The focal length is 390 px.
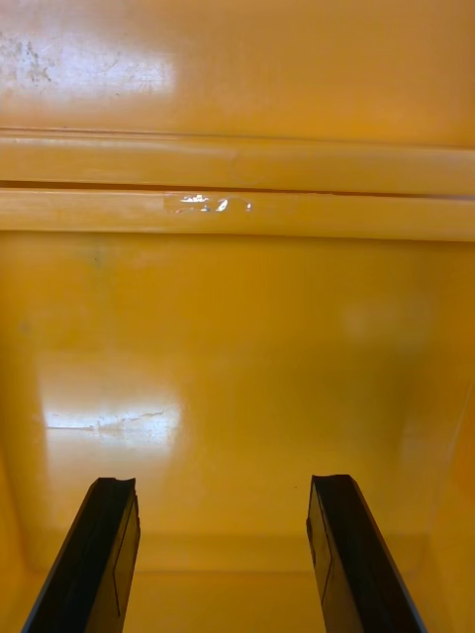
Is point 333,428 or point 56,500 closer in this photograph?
point 333,428

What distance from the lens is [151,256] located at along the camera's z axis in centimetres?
21.0

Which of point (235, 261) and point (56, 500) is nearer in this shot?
point (235, 261)

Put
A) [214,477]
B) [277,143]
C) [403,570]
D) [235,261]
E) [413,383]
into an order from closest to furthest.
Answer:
[277,143]
[235,261]
[413,383]
[214,477]
[403,570]

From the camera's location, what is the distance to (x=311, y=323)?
0.22 m

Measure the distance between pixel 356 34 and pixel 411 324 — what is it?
0.495ft

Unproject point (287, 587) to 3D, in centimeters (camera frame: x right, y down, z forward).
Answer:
(4.5, 21.2, 29.1)

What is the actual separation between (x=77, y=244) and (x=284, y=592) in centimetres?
28.8

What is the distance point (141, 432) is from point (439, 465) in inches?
7.91

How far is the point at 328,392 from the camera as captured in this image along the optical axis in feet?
0.79

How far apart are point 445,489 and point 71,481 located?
258 millimetres

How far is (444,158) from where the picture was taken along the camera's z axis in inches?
5.19

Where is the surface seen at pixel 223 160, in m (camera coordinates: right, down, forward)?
(-0.002, -0.050, 0.133)

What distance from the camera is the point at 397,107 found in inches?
7.26

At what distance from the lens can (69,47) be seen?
0.18 metres

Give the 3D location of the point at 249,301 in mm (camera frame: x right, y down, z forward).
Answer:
(12, -3, 219)

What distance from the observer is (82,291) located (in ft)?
0.71

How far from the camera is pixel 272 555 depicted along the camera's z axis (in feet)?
0.95

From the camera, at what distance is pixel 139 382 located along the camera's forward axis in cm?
23.7

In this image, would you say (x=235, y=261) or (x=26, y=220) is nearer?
(x=26, y=220)

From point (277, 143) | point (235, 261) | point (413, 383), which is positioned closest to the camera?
point (277, 143)

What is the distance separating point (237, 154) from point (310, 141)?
0.07 metres

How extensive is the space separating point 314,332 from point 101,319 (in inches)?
4.84
